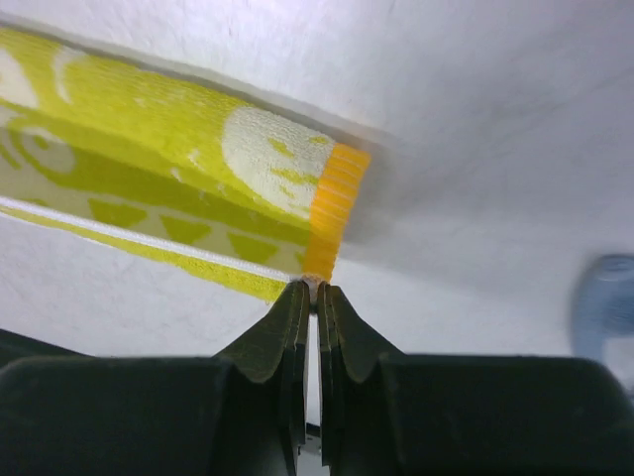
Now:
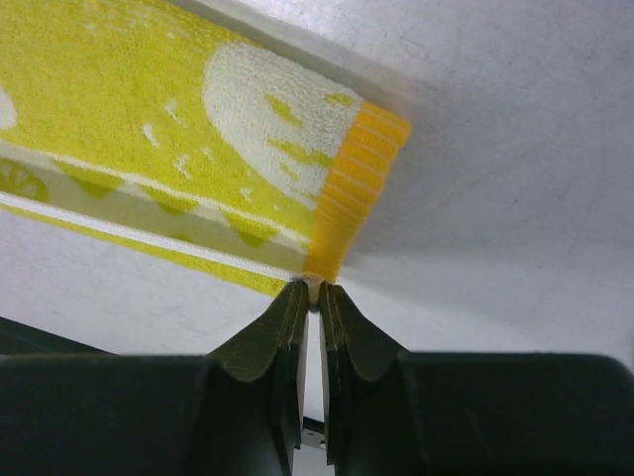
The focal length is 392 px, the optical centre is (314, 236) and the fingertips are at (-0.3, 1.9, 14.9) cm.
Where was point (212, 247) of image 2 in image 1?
[224, 253]
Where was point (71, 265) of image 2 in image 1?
[96, 282]
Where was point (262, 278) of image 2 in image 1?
[264, 280]
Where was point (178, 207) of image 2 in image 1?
[198, 225]
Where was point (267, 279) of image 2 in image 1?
[269, 281]
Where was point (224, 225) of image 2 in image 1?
[235, 235]
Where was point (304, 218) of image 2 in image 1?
[300, 226]
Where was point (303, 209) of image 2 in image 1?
[299, 219]
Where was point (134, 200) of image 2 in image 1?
[161, 223]
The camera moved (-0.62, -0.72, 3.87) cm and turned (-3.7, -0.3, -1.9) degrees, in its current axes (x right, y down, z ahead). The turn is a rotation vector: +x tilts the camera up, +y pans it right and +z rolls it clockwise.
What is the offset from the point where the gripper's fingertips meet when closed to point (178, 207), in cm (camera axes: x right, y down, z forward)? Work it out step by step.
Match in image 1: (198, 225)
Lens distortion: too large to triangulate
Estimated depth ≈ 15.4 cm
Right of the camera = (x − centre x) × depth ÷ focal length = (178 − 314) × 15.4 ÷ 392 = -5.3 cm
Down from the camera = (y − centre y) × depth ÷ focal length = (207 − 236) × 15.4 ÷ 392 = -1.1 cm
From the fingertips = (right, down, depth) − fingertips = (-5.3, -1.1, 15.4) − (-0.3, 1.9, 14.9) = (-5.0, -3.0, 0.5) cm
Between the fingers? no
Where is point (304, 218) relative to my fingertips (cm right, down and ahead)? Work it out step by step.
Match in image 1: (300, 226)
Lens distortion: too large to triangulate
Estimated depth ≈ 14.1 cm
Right of the camera = (x − centre x) × depth ÷ focal length = (304 − 314) × 14.1 ÷ 392 = -0.4 cm
Down from the camera = (y − centre y) × depth ÷ focal length = (218 − 236) × 14.1 ÷ 392 = -0.6 cm
From the fingertips = (right, down, depth) − fingertips = (-0.4, -0.6, 14.1) − (-0.3, 1.9, 14.9) = (-0.1, -2.5, -0.8) cm
Between the fingers? no
